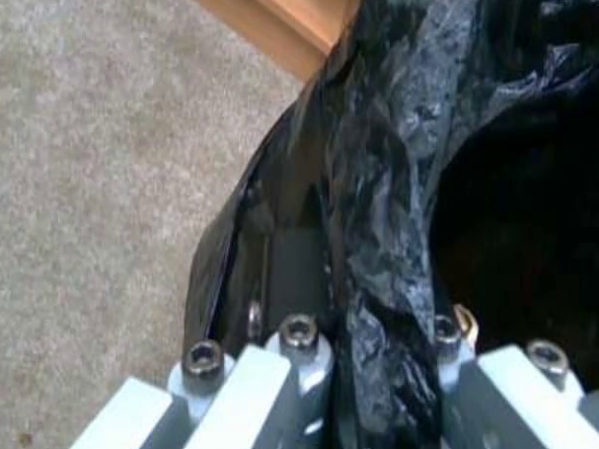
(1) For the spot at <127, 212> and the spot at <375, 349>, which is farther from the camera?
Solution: Of the two, the spot at <127, 212> and the spot at <375, 349>, the farther is the spot at <127, 212>.
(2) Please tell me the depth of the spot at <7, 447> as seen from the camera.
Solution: The range from the camera to the spot at <7, 447> is 33.9 cm.
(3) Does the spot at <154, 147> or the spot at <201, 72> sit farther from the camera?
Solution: Depth comparison of the spot at <154, 147> and the spot at <201, 72>: the farther is the spot at <201, 72>.
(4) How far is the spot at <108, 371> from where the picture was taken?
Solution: From where the picture was taken, the spot at <108, 371> is about 39.2 cm away.
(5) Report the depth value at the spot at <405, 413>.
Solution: From where the picture was taken, the spot at <405, 413> is about 8.7 cm away.
